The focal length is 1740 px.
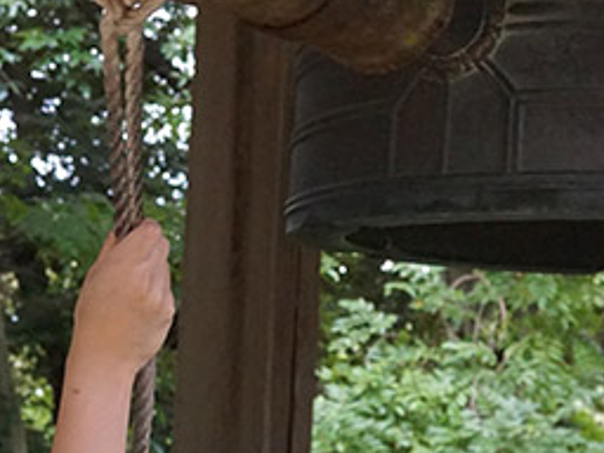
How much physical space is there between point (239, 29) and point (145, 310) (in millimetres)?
1561

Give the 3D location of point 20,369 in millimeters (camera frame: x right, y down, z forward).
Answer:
(-1403, 709, 8666)

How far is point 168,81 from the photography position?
7.93 meters

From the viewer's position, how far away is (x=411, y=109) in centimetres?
183

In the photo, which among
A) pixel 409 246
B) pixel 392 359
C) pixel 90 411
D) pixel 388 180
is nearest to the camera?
pixel 90 411

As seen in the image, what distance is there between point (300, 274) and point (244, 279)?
0.32ft

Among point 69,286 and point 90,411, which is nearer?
point 90,411

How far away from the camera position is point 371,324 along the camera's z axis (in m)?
6.84

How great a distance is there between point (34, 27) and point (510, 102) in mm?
6422

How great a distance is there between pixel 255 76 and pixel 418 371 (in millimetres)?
3914

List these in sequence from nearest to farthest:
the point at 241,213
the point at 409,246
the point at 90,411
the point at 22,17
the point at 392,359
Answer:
the point at 90,411, the point at 409,246, the point at 241,213, the point at 392,359, the point at 22,17

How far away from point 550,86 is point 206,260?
1.31 metres

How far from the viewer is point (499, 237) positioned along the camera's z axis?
2.37 m

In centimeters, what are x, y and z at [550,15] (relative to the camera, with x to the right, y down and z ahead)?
(25, -22, 178)

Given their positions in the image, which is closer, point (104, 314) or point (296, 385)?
point (104, 314)

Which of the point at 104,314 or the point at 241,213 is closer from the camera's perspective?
the point at 104,314

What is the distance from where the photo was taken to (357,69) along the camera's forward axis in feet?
5.96

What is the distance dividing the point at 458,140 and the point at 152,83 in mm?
6123

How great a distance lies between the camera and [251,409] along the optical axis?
116 inches

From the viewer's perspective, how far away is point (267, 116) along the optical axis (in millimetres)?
2947

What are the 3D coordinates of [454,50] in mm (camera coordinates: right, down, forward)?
(155, -180, 1781)

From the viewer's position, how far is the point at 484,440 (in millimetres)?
6349

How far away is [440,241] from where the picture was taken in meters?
2.31
